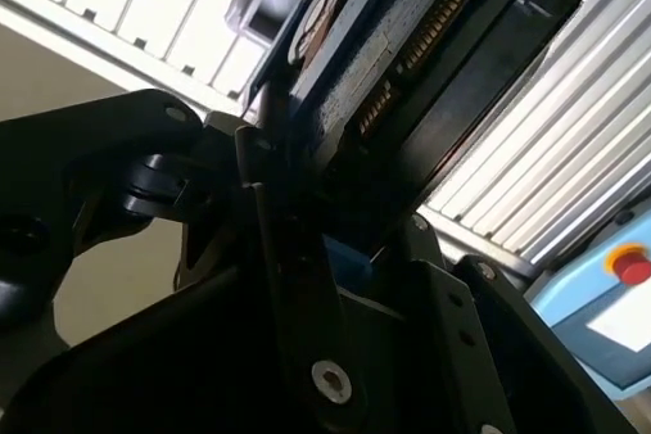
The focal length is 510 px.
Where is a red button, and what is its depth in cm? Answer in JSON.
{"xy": [633, 269], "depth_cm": 43.3}
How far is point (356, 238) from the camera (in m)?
0.12
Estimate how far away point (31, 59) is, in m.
0.39
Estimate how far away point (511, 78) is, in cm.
9.4
